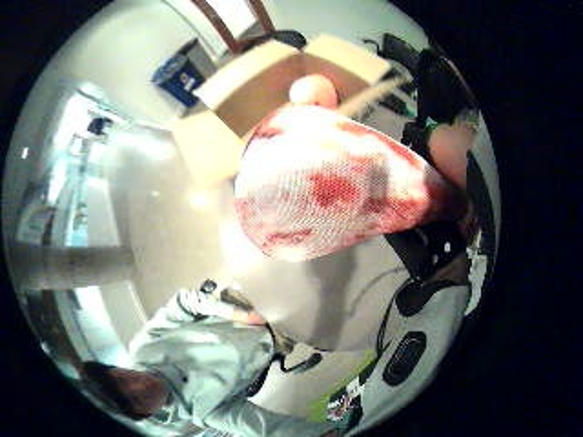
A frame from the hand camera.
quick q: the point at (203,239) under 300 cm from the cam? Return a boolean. True
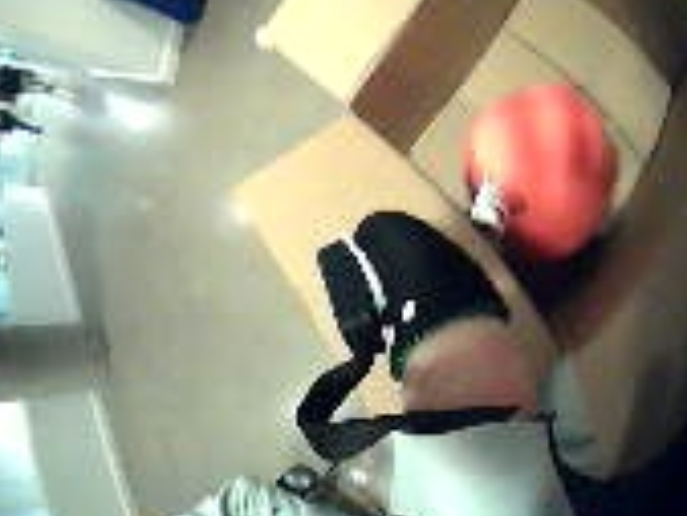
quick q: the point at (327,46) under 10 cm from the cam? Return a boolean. False
